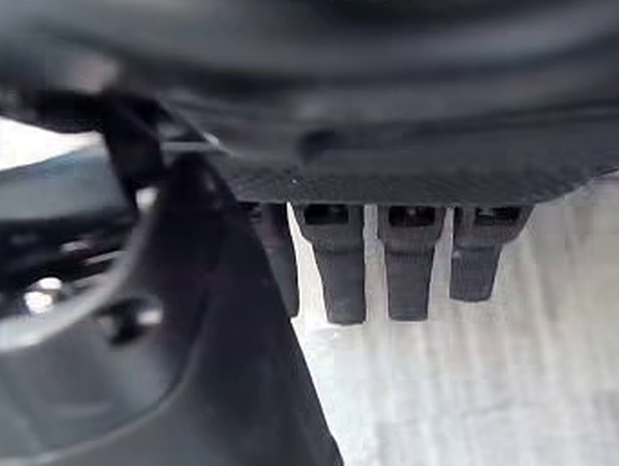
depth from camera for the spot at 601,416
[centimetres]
about 52.8 cm
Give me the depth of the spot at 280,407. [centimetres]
about 6.6 cm
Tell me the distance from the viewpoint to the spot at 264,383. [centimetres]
about 6.4 cm
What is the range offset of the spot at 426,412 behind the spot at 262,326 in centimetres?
about 50.0 cm
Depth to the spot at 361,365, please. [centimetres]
about 59.0 cm
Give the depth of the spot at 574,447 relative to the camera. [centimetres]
about 52.6 cm
